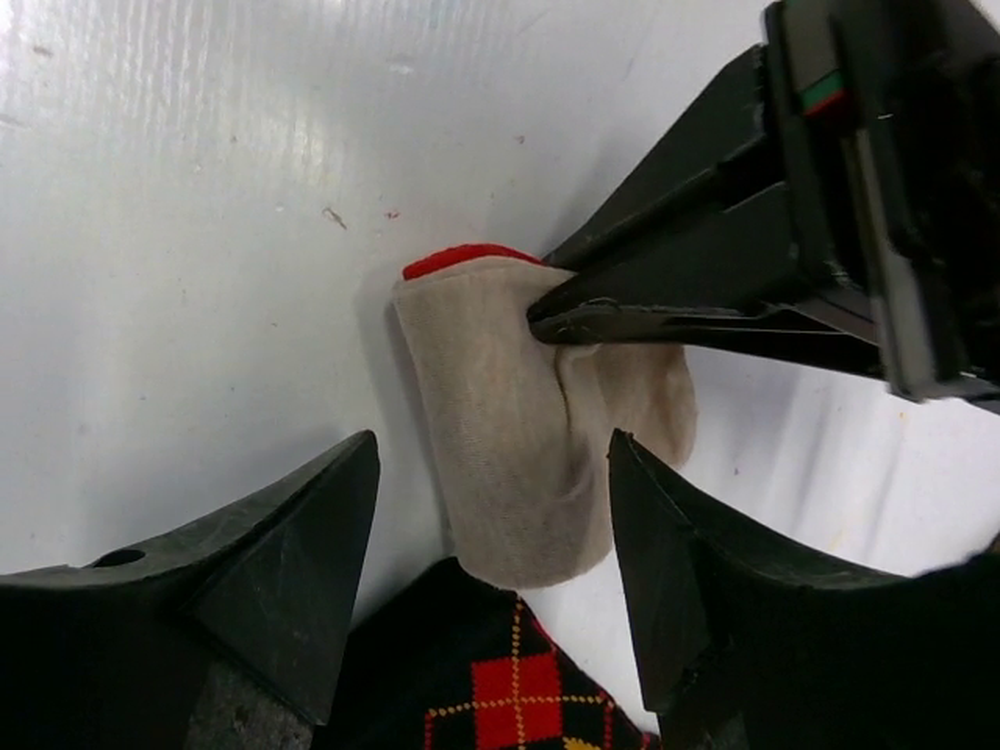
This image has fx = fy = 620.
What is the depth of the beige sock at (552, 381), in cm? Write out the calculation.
Real size: about 8.1 cm
Edge pixels: (523, 260), (597, 561)
Size in pixels = sqrt((597 - 523)^2 + (561 - 260)^2) = 310 px
Distance = focal length * real size / size in pixels = 620 * 8.1 / 310 = 16.2 cm
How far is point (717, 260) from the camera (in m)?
0.111
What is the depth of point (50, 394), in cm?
13.0
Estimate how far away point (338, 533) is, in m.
0.117
